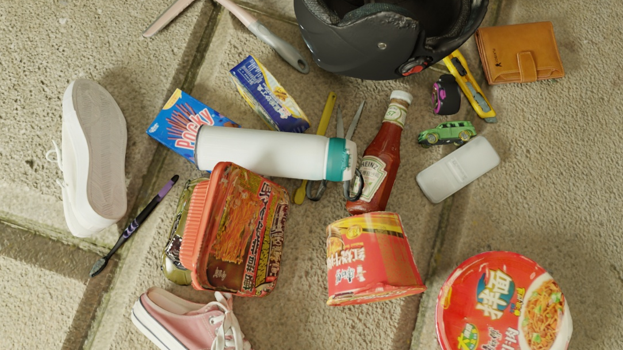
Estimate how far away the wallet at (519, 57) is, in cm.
87.9
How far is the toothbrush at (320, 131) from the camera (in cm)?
81.9
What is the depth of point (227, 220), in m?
0.68
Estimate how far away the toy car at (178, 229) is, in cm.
76.5
